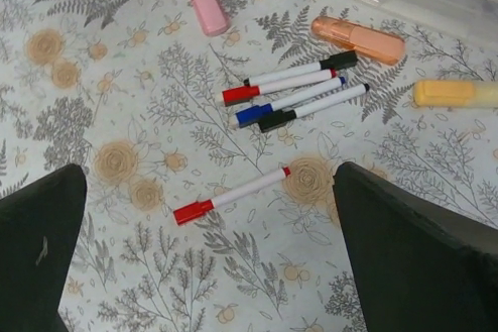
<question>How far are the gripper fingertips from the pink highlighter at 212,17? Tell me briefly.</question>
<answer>Roughly 0.294m.</answer>
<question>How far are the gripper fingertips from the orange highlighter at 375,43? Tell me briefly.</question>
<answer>Roughly 0.300m.</answer>
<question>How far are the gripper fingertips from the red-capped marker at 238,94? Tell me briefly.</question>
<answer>Roughly 0.248m.</answer>
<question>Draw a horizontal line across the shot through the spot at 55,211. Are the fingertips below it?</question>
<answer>No.</answer>
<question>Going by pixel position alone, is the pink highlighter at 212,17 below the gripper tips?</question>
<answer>No.</answer>
